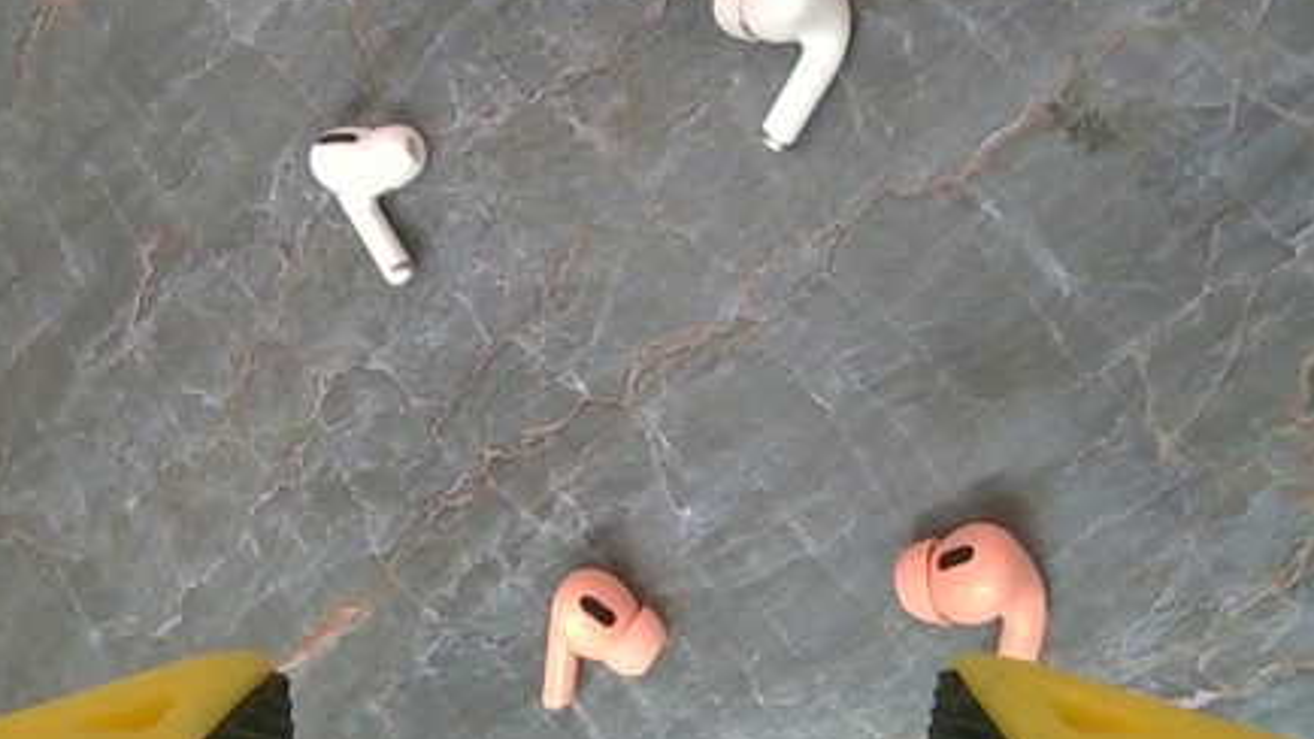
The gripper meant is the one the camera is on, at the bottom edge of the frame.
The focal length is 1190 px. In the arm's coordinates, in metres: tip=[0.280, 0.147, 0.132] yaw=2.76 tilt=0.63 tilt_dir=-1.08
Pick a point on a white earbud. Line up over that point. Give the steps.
White earbud: at (779, 1)
Going straight down, the gripper lands at: (957, 434)
Gap right in the picture ≈ -0.026 m
Gap up in the picture ≈ 0.071 m
Picture right, in the arm's axes = (cos(yaw), sin(yaw)) = (cos(2.76), sin(2.76)) = (-0.928, 0.372)
Picture up, in the arm's axes = (-sin(yaw), cos(yaw)) = (-0.372, -0.928)
Move = gap right * picture right + gap up * picture up = -0.026 * (-0.928, 0.372) + 0.071 * (-0.372, -0.928) = (-0.002, -0.076) m
Goal = tip + move = (0.280, 0.147) + (-0.002, -0.076) = (0.278, 0.071) m
Distance to move = sqrt((-0.002)^2 + (-0.076)^2) = 0.076 m
Lined up before the move (within 0.02 m)? 0.076 >= 0.02, so no
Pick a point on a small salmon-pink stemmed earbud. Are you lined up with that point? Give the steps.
Small salmon-pink stemmed earbud: at (973, 576)
Going straight down, the gripper lands at: (957, 434)
Gap right in the picture ≈ 0.005 m
Gap up in the picture ≈ -0.018 m
Picture right, in the arm's axes = (cos(yaw), sin(yaw)) = (cos(2.76), sin(2.76)) = (-0.928, 0.372)
Picture up, in the arm's axes = (-sin(yaw), cos(yaw)) = (-0.372, -0.928)
Move = gap right * picture right + gap up * picture up = 0.005 * (-0.928, 0.372) + (-0.018) * (-0.372, -0.928) = (0.002, 0.019) m
Goal = tip + move = (0.280, 0.147) + (0.002, 0.019) = (0.282, 0.166) m
Distance to move = sqrt(0.002^2 + 0.019^2) = 0.019 m
Lined up (within 0.02 m)? 0.019 < 0.02, so yes
